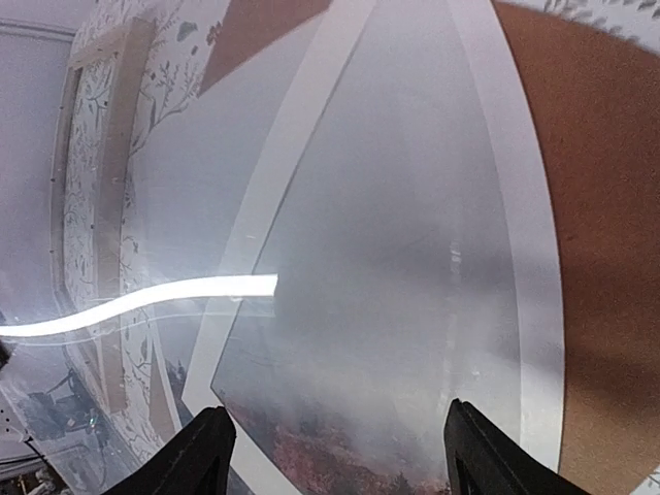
Q: Estimate depth: the spot at pixel (163, 121). Report lengths in metres. Format: JSON
A: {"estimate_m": 0.241}
Q: depth of the spot at pixel (540, 141)
Report lengths in metres. Format: JSON
A: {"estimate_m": 0.098}
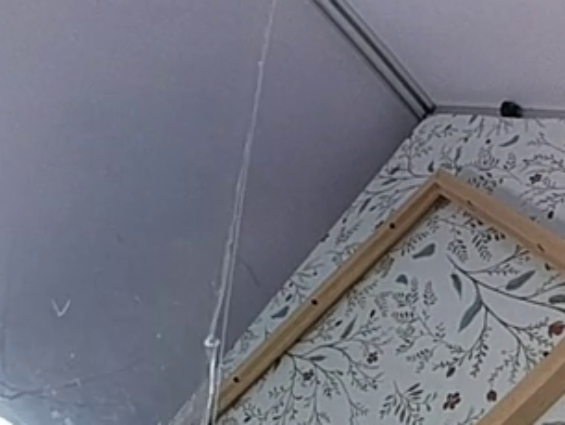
Q: Estimate depth: the spot at pixel (360, 127). Report lengths in metres. Format: JSON
A: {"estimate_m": 0.932}
Q: depth of the spot at pixel (482, 205)
Report lengths in metres. Format: JSON
A: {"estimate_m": 0.609}
